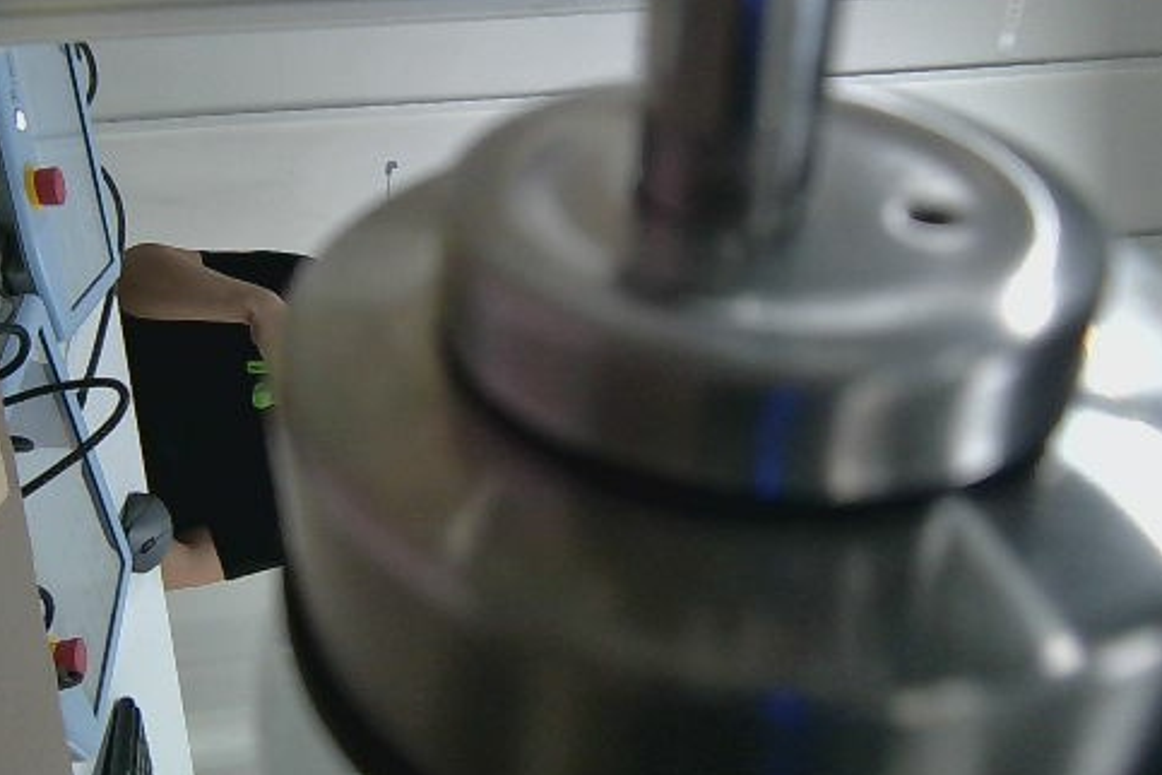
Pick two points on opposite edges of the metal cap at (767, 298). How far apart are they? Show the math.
True size ≈ 10.0 cm
Edge pixels: (446, 295), (1093, 302)
Apparent size = √((1093 − 446)² + (302 − 295)²) = 647 px
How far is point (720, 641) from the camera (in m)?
0.135
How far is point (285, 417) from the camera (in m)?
0.169
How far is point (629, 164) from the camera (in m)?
0.176
